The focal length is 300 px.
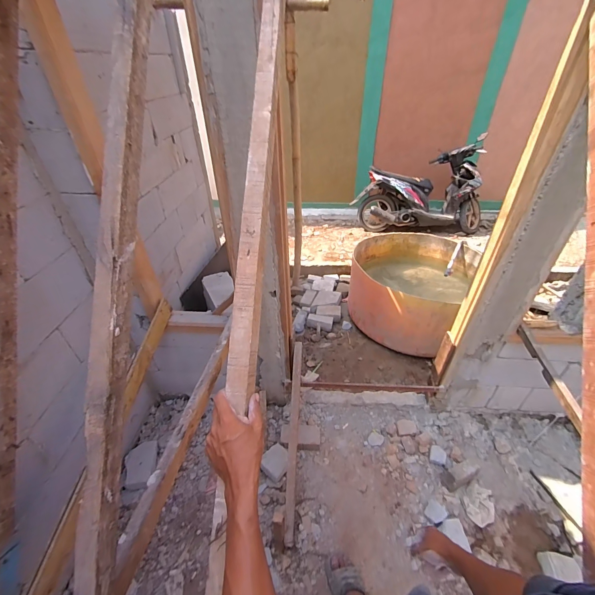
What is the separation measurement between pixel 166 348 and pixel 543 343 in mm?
1869

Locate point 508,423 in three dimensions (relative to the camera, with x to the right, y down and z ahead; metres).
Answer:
(1.268, 0.755, 1.828)

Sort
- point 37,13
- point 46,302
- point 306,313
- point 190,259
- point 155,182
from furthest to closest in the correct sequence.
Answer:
1. point 306,313
2. point 190,259
3. point 155,182
4. point 46,302
5. point 37,13

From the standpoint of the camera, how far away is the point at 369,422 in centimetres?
176.2

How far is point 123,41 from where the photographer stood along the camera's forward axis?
560 millimetres

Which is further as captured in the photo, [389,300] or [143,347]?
[389,300]

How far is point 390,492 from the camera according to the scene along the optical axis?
4.918 feet

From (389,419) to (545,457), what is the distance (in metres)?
0.868

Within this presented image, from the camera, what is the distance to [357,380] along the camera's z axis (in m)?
2.122

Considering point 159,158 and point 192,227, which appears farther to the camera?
point 192,227

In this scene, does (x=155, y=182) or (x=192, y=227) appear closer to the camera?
(x=155, y=182)

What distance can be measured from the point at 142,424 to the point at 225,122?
1.625 metres

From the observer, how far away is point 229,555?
39.1cm

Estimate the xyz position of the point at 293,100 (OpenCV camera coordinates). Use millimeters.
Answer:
(-27, -1244, 1921)

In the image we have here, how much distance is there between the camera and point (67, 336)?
1187 mm

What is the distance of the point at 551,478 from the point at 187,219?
274.7 centimetres

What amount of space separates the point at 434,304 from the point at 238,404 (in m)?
1.664

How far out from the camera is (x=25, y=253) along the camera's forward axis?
1.013 metres

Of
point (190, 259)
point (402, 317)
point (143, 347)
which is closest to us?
point (143, 347)

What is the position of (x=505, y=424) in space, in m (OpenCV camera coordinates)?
(1.248, 0.760, 1.824)

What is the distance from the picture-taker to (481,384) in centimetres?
167.4

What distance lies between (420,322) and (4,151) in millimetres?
2026

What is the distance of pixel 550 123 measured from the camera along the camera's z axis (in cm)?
90.6
